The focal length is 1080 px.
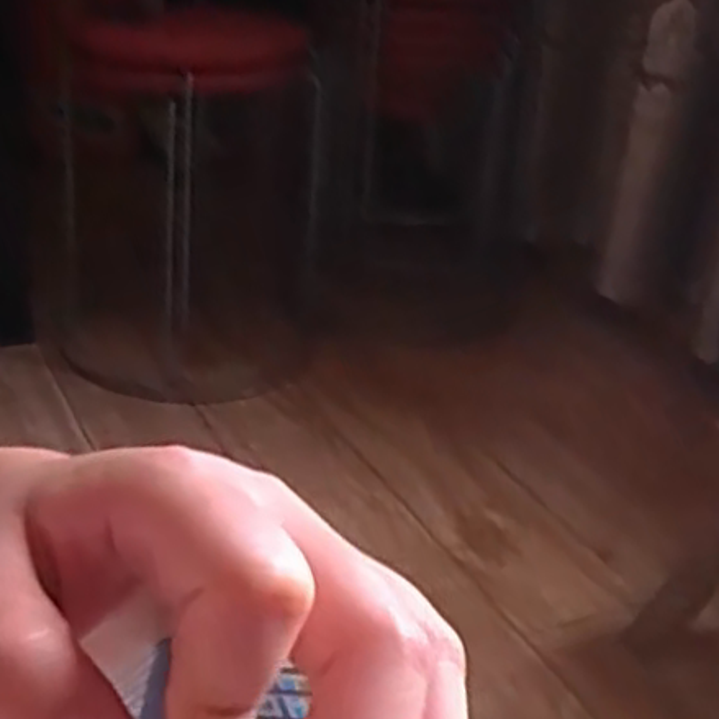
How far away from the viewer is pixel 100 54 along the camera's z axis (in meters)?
1.24

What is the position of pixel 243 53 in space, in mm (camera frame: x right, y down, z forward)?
(-137, -359, 1251)

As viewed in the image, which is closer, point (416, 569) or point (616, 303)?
point (416, 569)

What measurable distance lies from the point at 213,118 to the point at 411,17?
74.9 cm

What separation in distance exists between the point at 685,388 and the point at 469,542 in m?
0.43

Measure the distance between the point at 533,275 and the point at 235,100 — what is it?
754 mm

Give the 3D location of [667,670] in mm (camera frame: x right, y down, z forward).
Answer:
(269, 273, 991)

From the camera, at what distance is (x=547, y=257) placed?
64.52 inches

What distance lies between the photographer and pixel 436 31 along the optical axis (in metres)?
1.42

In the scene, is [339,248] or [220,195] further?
[220,195]

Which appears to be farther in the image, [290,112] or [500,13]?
[290,112]

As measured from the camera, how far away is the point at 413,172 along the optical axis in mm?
1524

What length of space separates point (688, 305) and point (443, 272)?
334 millimetres

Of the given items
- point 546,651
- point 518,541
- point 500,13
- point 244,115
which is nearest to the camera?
point 546,651

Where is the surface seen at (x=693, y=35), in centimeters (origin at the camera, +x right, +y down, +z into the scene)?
(42.0, -41.2, 140.8)

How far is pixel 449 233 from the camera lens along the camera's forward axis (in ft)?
4.90

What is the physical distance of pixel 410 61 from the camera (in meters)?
1.45

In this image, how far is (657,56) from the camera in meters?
1.41

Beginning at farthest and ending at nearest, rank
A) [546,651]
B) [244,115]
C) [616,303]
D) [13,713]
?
[244,115]
[616,303]
[546,651]
[13,713]

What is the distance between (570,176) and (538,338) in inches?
10.07

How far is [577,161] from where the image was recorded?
159.5 cm

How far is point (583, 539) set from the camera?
117.9 cm

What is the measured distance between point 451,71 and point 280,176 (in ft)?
2.63
